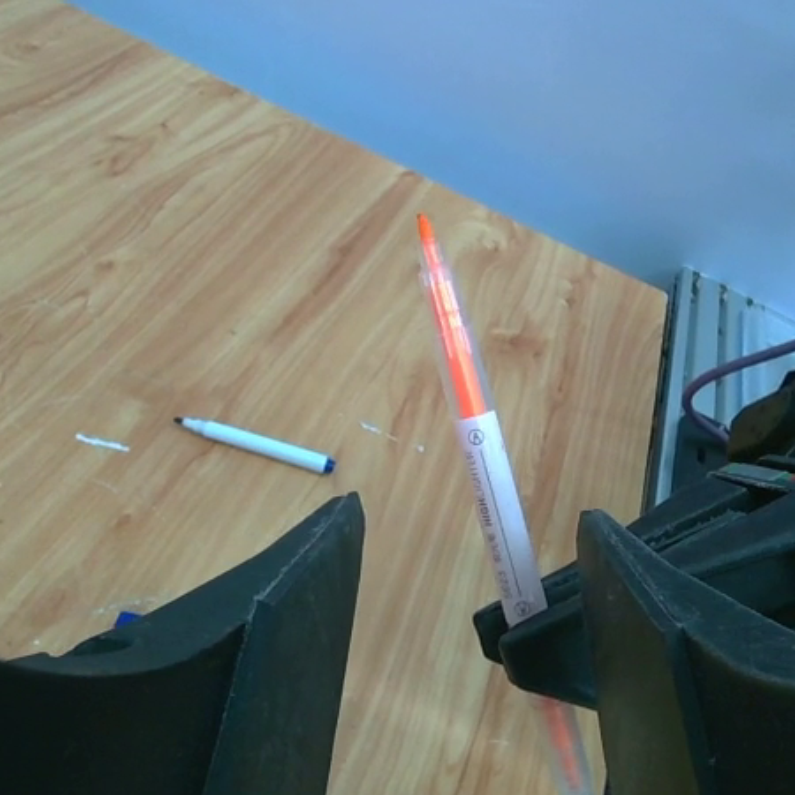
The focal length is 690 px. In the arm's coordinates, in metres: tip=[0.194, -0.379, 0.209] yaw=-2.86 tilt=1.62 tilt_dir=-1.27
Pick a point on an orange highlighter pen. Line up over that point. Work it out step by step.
Orange highlighter pen: pixel (500, 516)
Spot straight below the gripper: (320, 775)
Gap right in the picture ≈ 0.008 m
Gap up in the picture ≈ 0.002 m
Picture right, in the arm's axes = (cos(yaw), sin(yaw)) = (cos(-2.86), sin(-2.86)) = (-0.961, -0.278)
Picture up, in the arm's axes = (-sin(yaw), cos(yaw)) = (0.278, -0.961)
Move = gap right × picture right + gap up × picture up = 0.008 × (-0.961, -0.278) + 0.002 × (0.278, -0.961) = (-0.007, -0.004) m
Target = tip + move = (0.194, -0.379) + (-0.007, -0.004) = (0.187, -0.383) m
Length of the move = √((-0.007)² + (-0.004)²) = 0.008 m
Lined up before moving (within 0.02 m)? 0.008 < 0.02, so yes
